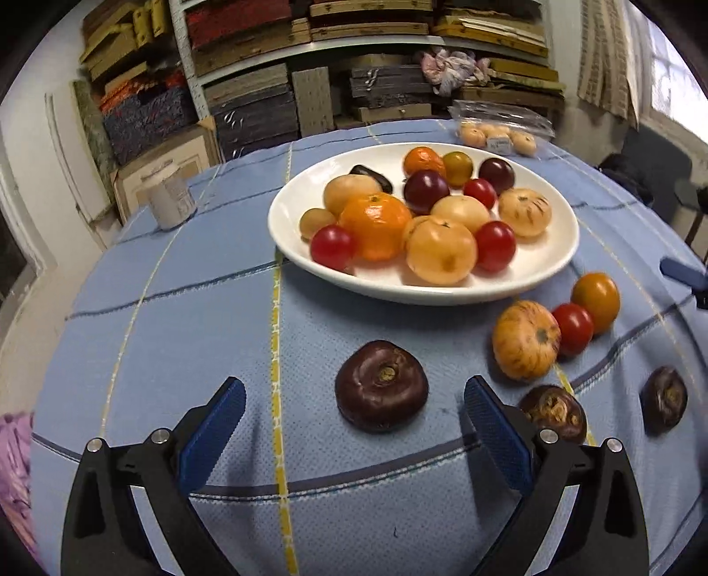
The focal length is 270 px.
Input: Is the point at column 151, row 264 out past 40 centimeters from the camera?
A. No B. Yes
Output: A
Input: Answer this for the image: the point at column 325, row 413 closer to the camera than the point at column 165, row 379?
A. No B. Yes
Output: B
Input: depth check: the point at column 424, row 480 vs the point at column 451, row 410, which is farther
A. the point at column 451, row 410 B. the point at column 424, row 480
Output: A
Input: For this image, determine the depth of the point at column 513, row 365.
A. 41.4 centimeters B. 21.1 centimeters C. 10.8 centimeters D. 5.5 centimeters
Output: C
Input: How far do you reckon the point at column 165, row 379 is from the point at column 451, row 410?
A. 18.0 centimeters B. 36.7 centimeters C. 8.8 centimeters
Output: A
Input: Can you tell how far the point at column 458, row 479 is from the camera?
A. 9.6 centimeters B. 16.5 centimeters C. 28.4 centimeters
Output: A
